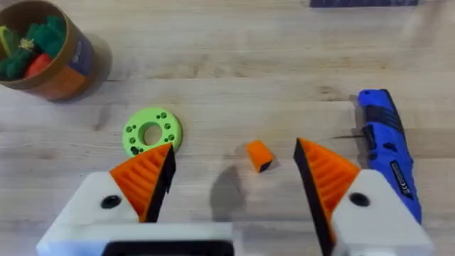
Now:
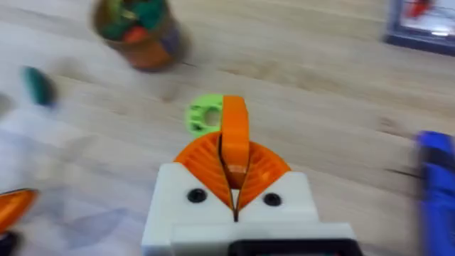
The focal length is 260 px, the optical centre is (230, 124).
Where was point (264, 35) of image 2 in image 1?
[186, 29]
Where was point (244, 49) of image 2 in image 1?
[168, 49]
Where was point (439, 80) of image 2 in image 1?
[364, 35]
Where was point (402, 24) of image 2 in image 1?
out of view
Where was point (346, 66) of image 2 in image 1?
[276, 42]
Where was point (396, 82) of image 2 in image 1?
[326, 47]
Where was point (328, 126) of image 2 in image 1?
[273, 109]
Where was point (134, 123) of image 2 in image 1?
[70, 162]
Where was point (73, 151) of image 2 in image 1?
[8, 215]
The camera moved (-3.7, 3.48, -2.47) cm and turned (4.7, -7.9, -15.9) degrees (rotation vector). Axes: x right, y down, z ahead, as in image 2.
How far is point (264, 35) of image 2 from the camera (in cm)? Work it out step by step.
Match in image 1: (186, 29)
Lens distortion: small
Without the rotation = (186, 29) rotated by (-4.7, 7.9, 15.9) degrees = (246, 50)
Disparity in x = 246 - 264 = -18 px
Pixels from centre = 246 - 230 = 16 px
Depth = (focal length · move right - pixels from centre · move ahead) / disparity = (260 · (-3.7) - 16 · (-2.47)) / (-18) = (-962 - (-39.52)) / (-18) = -922.48 / (-18) = 51.2 cm
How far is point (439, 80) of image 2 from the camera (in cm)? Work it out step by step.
Match in image 1: (364, 35)
Lens distortion: small
Without the rotation = (364, 35) rotated by (-4.7, 7.9, 15.9) degrees = (428, 99)
Disparity in y = 99 - 80 = 19 px
Pixels from centre = 99 - 124 = -25 px
Depth = (focal length · move down - pixels from centre · move ahead) / disparity = (260 · 3.48 - (-25) · (-2.47)) / 19 = (904.8 - 61.75) / 19 = 843.05 / 19 = 44.4 cm
